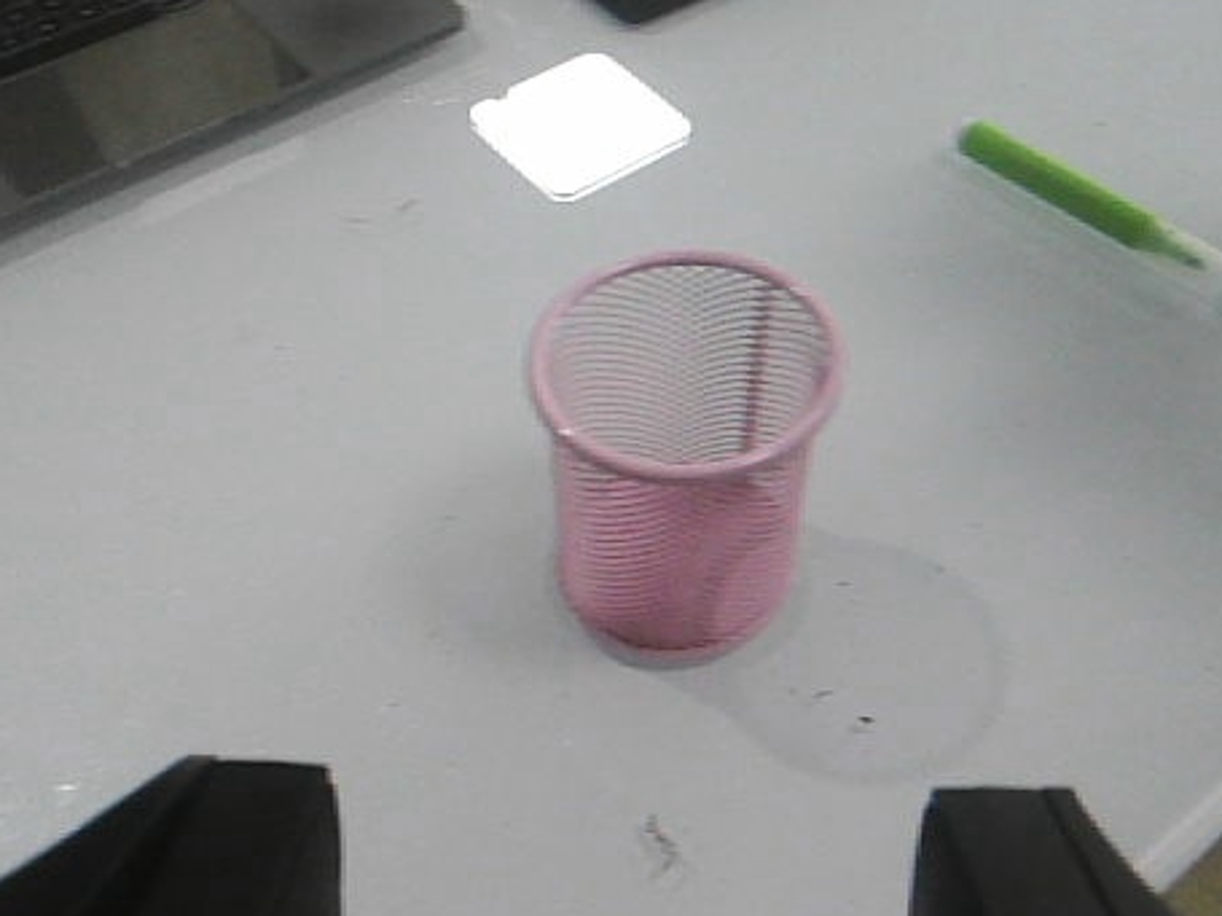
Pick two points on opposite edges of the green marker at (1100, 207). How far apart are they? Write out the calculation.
True size ≈ 12.4 cm
Opposite edges: (961, 131), (1221, 273)
Size in the image = √((1221 - 961)² + (273 - 131)²) = 296 px
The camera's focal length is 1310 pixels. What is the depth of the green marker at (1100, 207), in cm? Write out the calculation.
Depth = focal length · true size / size in the image = 1310 · 12.4 / 296 = 54.9 cm
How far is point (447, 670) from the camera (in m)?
0.429
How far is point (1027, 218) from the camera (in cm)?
55.3
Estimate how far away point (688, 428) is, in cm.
43.8
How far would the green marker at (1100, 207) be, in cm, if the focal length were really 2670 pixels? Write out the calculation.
Depth = focal length · true size / size in the image = 2670 · 12.4 / 296 = 111.9 cm
